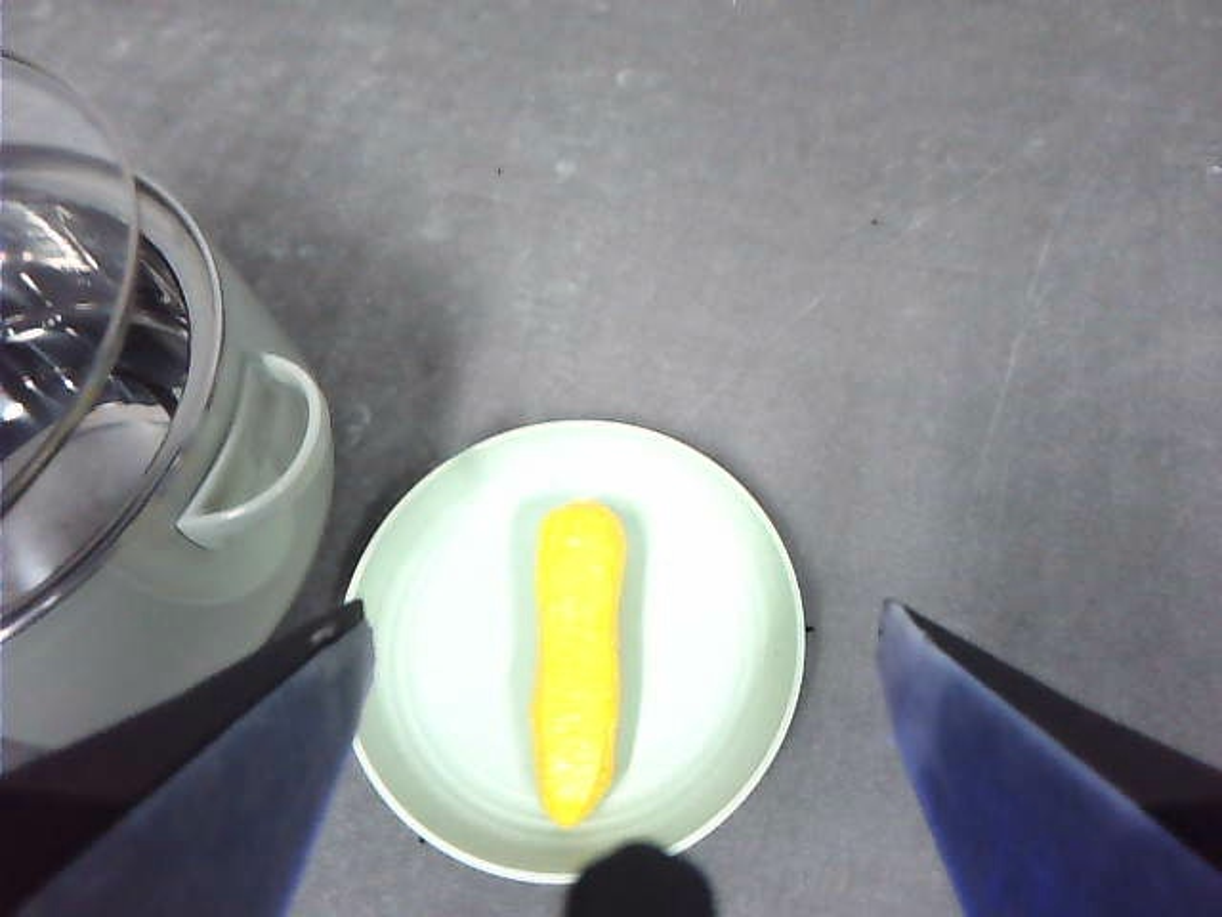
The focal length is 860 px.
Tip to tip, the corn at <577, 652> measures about 0.131m.
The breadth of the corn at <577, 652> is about 0.035m.
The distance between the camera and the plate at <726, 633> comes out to 0.385m.
